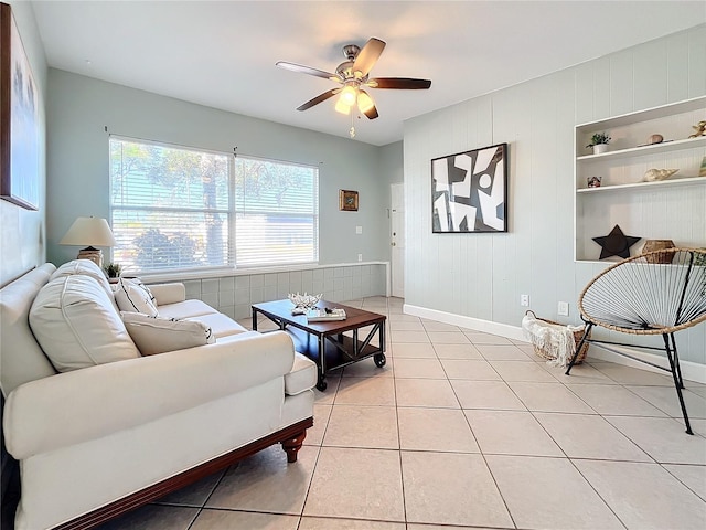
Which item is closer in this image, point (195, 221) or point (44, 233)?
point (44, 233)

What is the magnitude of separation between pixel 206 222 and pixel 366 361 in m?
2.48

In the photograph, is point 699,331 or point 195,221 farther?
point 195,221

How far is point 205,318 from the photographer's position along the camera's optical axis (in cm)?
251

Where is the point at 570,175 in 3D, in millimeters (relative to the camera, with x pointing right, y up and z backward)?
(1891, 780, -2980)

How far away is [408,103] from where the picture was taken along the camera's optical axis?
12.4 feet

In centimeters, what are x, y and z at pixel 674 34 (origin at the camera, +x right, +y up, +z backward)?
(230, 164, -245)

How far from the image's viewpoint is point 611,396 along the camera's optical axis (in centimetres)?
221

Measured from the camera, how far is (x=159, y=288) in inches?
121

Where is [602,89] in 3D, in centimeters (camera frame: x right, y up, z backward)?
(203, 142, -279)

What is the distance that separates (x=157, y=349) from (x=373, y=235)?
15.1 ft

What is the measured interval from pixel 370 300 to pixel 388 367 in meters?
2.66

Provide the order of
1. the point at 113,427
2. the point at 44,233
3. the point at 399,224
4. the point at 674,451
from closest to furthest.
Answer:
the point at 113,427, the point at 674,451, the point at 44,233, the point at 399,224

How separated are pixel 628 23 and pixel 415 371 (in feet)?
9.38

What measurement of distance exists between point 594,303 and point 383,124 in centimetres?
319

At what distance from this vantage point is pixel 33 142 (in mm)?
1975

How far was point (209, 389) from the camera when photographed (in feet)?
4.15

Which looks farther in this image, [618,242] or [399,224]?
[399,224]

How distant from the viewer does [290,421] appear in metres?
1.56

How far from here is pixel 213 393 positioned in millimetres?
1281

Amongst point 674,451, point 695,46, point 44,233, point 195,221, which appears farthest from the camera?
point 195,221

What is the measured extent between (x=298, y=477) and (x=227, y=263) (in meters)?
3.11

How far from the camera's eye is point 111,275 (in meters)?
3.07
